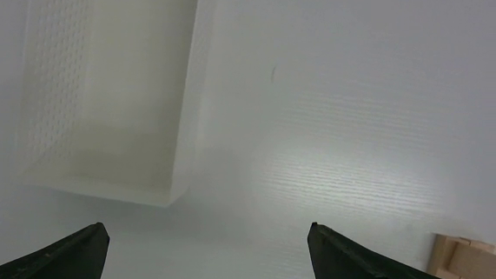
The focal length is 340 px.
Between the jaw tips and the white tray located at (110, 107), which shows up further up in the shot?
In the shot, the white tray located at (110, 107) appears further up.
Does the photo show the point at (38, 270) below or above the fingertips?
In the photo, the point at (38, 270) is below the fingertips.
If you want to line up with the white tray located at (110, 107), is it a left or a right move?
The answer is left.
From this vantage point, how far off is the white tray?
It's roughly 33.8 cm from the lens.
